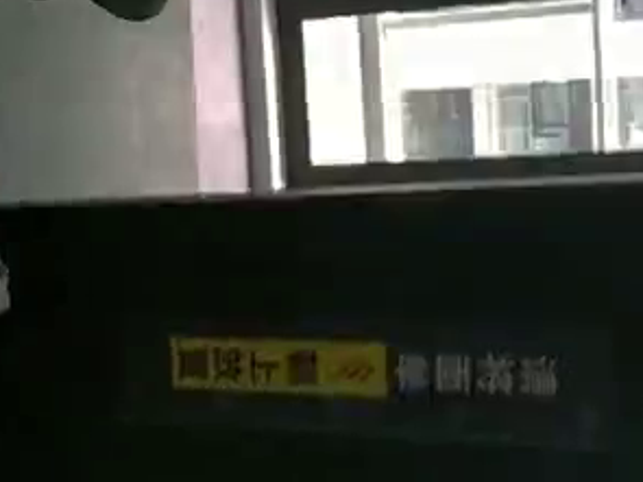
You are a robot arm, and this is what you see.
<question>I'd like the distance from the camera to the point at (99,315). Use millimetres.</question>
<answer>The distance between the lens and the point at (99,315) is 394 millimetres.</answer>
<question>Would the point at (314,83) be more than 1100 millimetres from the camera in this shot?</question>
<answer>Yes.</answer>
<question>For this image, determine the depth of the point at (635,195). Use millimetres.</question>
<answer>The distance between the lens and the point at (635,195) is 321 millimetres.</answer>
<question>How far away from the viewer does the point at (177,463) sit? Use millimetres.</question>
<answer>The point at (177,463) is at a depth of 387 millimetres.</answer>
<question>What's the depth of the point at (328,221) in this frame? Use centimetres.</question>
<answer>The range from the camera to the point at (328,221) is 35.7 centimetres.</answer>
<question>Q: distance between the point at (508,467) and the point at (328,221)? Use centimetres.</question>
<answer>Measured in 3D, the distance from the point at (508,467) to the point at (328,221) is 11.1 centimetres.</answer>
